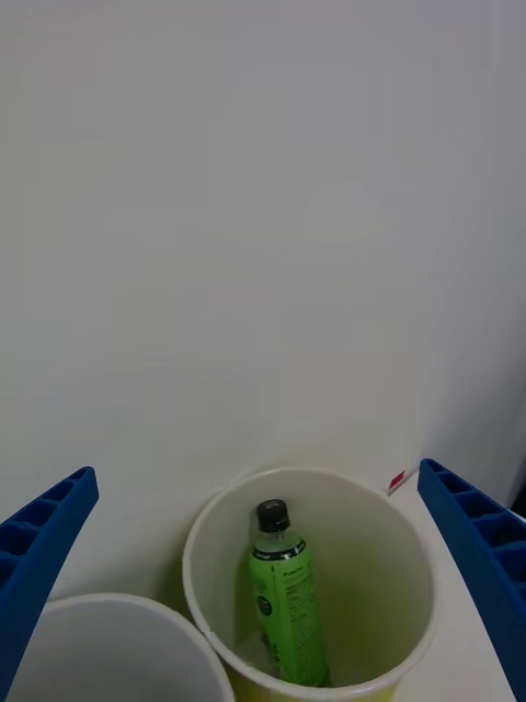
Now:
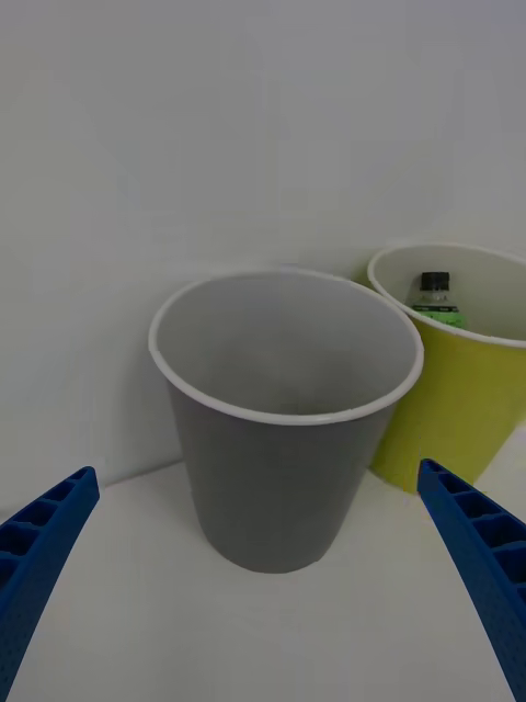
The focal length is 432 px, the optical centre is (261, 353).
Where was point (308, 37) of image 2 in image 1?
[36, 370]
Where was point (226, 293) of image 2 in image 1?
out of view
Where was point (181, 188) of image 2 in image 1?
out of view
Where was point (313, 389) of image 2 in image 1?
out of view
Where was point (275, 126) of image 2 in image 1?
[17, 472]
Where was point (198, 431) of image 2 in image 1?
out of view
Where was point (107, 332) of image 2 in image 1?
out of view
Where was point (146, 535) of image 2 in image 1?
out of view
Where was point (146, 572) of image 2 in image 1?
out of view
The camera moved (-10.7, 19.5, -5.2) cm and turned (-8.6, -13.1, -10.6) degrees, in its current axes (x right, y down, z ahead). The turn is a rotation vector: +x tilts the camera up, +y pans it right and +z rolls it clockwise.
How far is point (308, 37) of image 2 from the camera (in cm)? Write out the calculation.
Match in image 1: (36, 370)
Lens distortion: small
Corrected for the turn = (36, 370) rotated by (8.6, 13.1, 10.6) degrees = (154, 276)
Shift in y = 276 - 37 = 239 px
Pixels from centre = 276 - 353 = -77 px
Depth = (focal length · move down - pixels from centre · move ahead) / shift = (432 · 19.5 - (-77) · (-5.2)) / 239 = (8424 - 400.4) / 239 = 8023.6 / 239 = 33.6 cm
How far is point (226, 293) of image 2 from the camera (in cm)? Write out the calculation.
Match in image 1: out of view, so can't triangulate
Depth by eye ≈ 40.0 cm
